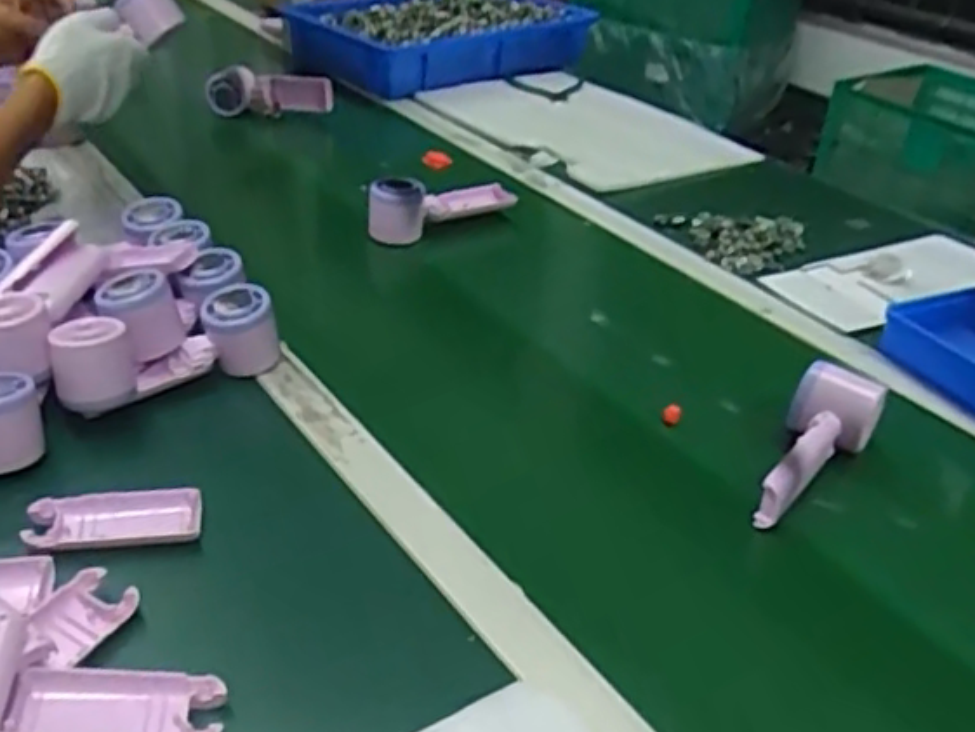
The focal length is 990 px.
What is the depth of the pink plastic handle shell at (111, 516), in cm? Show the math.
Edge pixels: (20, 532), (202, 519)
Real span ≈ 11.7 cm
Apparent span = sqrt((202 - 20)^2 + (532 - 519)^2) = 182 px
Distance from the camera = focal length * real span / apparent span = 990 * 11.7 / 182 = 63.6 cm
